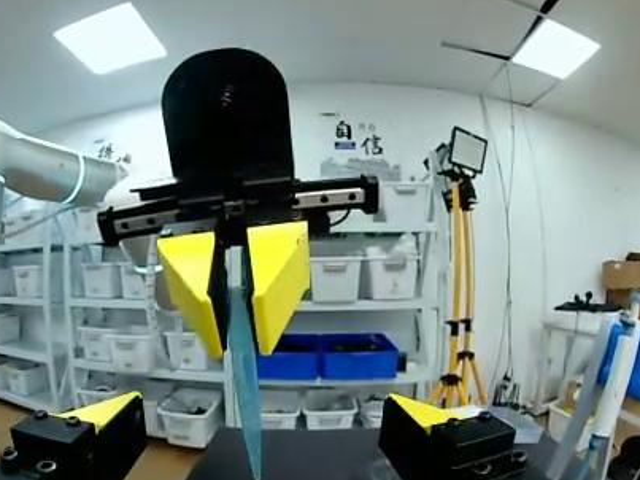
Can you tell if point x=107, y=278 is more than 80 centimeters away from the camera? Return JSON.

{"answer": true}

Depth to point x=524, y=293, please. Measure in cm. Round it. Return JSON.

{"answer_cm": 236}

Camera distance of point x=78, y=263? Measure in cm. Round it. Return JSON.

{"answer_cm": 206}

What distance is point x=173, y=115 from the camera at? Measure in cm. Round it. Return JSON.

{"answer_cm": 16}

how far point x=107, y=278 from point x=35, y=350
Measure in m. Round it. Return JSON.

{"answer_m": 0.99}

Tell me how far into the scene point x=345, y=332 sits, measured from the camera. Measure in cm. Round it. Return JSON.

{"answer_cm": 230}

